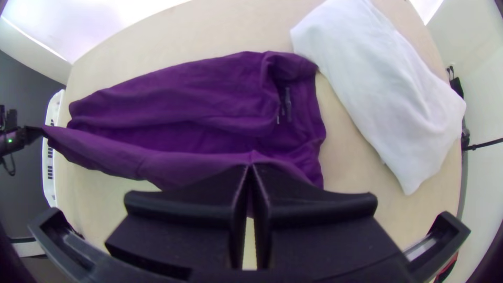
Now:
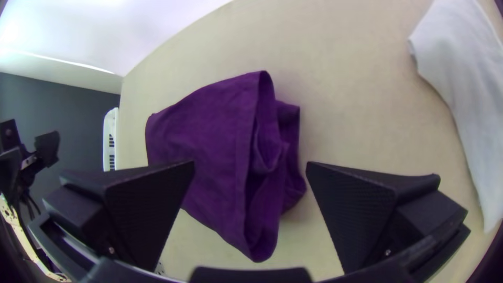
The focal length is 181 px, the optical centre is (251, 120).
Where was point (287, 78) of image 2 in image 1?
[198, 60]
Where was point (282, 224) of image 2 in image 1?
hidden
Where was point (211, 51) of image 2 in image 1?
[151, 41]
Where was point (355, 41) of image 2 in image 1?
[252, 35]
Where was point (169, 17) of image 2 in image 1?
[126, 12]
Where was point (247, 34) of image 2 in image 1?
[179, 30]
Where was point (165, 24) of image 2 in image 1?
[121, 18]
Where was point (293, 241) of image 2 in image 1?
hidden
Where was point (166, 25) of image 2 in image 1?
[122, 19]
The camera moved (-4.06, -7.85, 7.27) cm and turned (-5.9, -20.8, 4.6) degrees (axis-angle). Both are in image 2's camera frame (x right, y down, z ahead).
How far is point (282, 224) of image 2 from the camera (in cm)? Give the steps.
Same point in image 1: hidden, so can't triangulate
Depth ≈ 20.5 cm
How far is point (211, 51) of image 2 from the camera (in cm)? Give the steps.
Same point in image 1: (151, 41)
Lens distortion: too large to triangulate
Depth ≈ 30.8 cm
